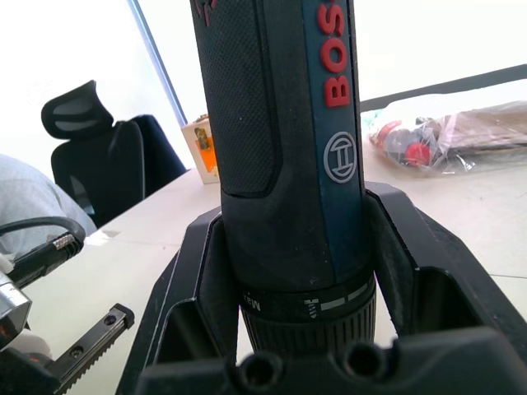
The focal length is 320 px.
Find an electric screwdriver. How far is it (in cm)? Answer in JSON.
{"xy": [278, 58], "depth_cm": 6.0}
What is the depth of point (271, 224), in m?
0.069
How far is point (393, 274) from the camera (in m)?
0.067
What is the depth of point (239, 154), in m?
0.069
